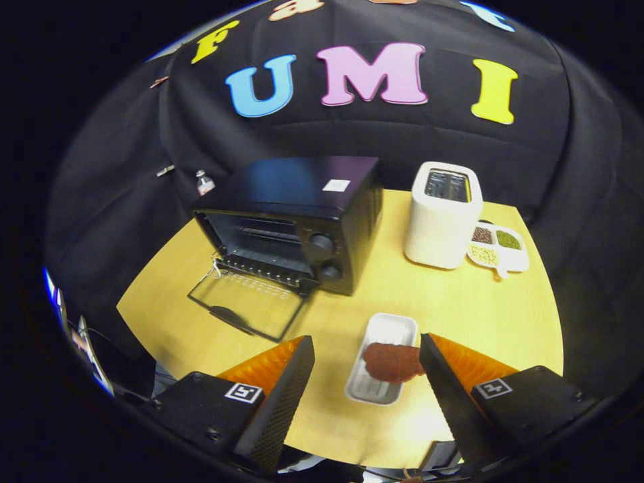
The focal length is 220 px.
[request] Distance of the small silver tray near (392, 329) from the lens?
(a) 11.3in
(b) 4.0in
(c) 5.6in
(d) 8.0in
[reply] a
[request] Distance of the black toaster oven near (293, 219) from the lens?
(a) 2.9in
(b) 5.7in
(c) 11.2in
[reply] c
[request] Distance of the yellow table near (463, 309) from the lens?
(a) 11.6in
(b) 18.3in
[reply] a
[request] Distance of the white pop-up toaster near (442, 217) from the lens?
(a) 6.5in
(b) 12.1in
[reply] b
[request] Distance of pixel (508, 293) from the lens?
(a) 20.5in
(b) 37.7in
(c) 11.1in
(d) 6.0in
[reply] c
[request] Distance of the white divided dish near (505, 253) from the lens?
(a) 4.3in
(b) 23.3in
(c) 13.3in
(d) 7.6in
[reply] c
